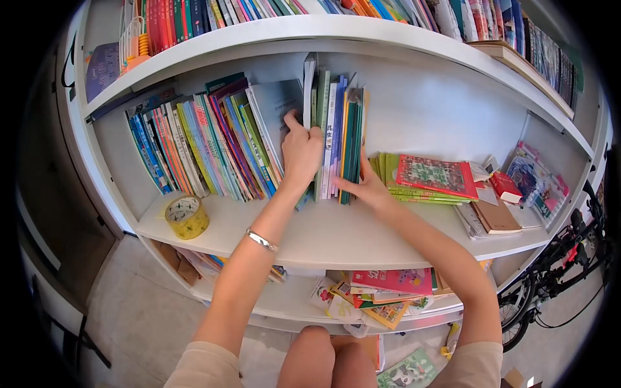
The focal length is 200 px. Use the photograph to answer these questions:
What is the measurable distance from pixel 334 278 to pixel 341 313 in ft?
0.396

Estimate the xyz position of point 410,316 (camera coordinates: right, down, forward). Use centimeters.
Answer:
(28.1, 36.9, 47.6)

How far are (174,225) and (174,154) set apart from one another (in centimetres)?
17.0

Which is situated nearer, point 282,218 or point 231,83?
point 282,218

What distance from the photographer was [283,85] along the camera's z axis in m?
0.362

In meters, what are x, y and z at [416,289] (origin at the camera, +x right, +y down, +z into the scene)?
(0.237, 0.226, 0.398)

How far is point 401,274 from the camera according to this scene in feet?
1.411

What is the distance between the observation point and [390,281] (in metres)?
0.417

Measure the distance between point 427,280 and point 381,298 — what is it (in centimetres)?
12.5

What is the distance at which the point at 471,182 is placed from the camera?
37.9 centimetres

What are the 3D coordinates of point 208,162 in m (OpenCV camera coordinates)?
(-0.237, -0.071, 0.379)

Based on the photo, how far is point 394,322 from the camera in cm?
44.6

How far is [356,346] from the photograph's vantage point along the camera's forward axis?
629mm

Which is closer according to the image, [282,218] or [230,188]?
[282,218]

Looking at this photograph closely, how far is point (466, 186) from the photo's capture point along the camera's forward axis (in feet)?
1.222

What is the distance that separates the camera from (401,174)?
0.437 m

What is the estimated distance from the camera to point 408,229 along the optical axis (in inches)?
12.25

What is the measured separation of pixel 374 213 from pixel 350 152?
121 millimetres

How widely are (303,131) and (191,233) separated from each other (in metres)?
0.283

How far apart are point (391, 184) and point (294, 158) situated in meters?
0.234
